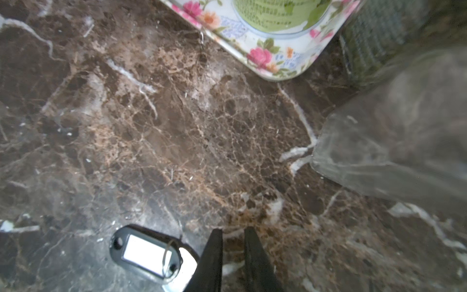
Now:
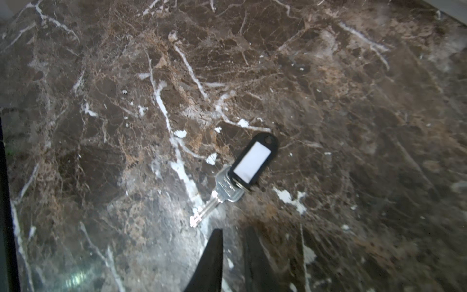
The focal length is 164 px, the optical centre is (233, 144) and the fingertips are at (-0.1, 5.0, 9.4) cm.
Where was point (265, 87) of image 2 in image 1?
[30, 168]
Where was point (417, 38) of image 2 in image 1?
[183, 71]
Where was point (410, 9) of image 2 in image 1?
[177, 32]
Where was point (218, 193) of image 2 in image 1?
out of view
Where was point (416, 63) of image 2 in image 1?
[181, 104]
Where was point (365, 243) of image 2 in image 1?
out of view
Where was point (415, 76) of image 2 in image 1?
[180, 120]
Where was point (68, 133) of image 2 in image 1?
out of view
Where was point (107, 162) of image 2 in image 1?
out of view
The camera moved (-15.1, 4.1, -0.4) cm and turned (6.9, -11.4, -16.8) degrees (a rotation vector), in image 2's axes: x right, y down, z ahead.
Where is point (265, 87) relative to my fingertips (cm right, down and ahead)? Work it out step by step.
Same point in image 1: (30, 168)
Lens distortion: small
With the camera's turn undone = (30, 168) rotated by (-6.9, 11.4, 16.8) degrees = (95, 137)
Parallax in x = 95 - 265 = -170 px
Pixels from centre = 95 - 233 = -138 px
Depth = (focal length * move right - pixels from centre * move ahead) / parallax = (164 * (-15.1) - (-138) * (-0.4)) / (-170) = (-2476.4 - 55.2) / (-170) = -2531.6 / (-170) = 14.9 cm
Right of the camera ≈ 3.0 cm
Down from the camera ≈ -4.9 cm
From the fingertips = (right, down, depth) - fingertips = (3.0, -4.9, 14.9) - (-0.1, 5.0, 9.4) = (3.1, -9.9, 5.5) cm
Would the fingertips close on that exact spot? no
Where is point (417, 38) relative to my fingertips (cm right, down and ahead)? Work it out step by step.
Same point in image 1: (183, 71)
Lens distortion: small
With the camera's turn undone = (183, 71) rotated by (-6.9, 11.4, 16.8) degrees = (237, 89)
Parallax in x = 237 - 417 = -180 px
Pixels from centre = 237 - 233 = 4 px
Depth = (focal length * move right - pixels from centre * move ahead) / parallax = (164 * (-15.1) - 4 * (-0.4)) / (-180) = (-2476.4 - (-1.6)) / (-180) = -2474.8 / (-180) = 13.7 cm
Right of the camera ≈ 15.5 cm
Down from the camera ≈ -8.3 cm
From the fingertips = (right, down, depth) - fingertips = (15.5, -8.3, 13.7) - (-0.1, 5.0, 9.4) = (15.6, -13.3, 4.3) cm
Would the fingertips close on that exact spot? no
